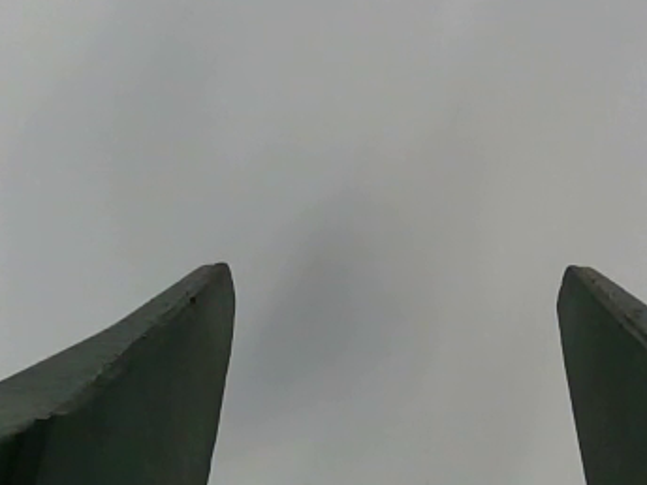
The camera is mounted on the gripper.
Query: How far does the camera sit from pixel (264,108) (centimetres)?
Result: Roughly 33.1 centimetres.
Query: In this image, which is closer: pixel (21,453) or pixel (268,164)?
Result: Pretty sure it's pixel (21,453).
Query: Tell me how far into the scene pixel (190,226) sits, measured from the camera. (in centimetres)
Result: Maybe 31.1 centimetres.
Query: For this image, determine the depth of pixel (448,94). (in centimetres)
Result: Looks like 34.5 centimetres.
Query: I'd like to know the distance between pixel (268,164) and pixel (21,453). (in centimetres)
Result: Roughly 25.4 centimetres.
